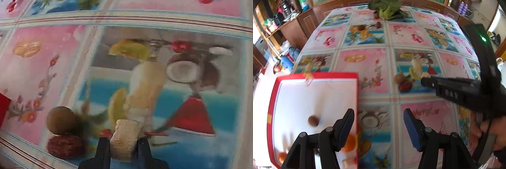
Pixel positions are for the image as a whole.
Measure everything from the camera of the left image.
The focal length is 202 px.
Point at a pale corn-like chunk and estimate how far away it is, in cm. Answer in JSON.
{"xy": [125, 138], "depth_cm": 11.6}
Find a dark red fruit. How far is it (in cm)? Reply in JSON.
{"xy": [66, 146], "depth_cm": 13.3}
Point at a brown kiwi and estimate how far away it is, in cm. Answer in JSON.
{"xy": [61, 120], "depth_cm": 13.9}
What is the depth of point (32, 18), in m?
0.237
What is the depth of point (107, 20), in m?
0.188
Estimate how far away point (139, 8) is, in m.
0.182
